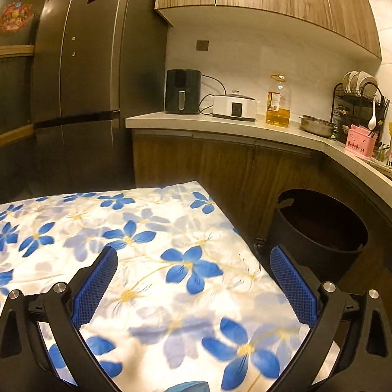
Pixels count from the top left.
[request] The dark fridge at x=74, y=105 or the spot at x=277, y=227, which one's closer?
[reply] the spot at x=277, y=227
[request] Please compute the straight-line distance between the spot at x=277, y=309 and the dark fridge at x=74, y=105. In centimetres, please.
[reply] ~107.7 cm
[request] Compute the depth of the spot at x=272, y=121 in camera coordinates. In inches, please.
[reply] ~40.4 in
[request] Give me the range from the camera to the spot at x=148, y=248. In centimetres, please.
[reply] ~30.4 cm
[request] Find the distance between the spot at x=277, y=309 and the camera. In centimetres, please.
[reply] ~21.7 cm
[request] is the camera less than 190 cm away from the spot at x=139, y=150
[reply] yes
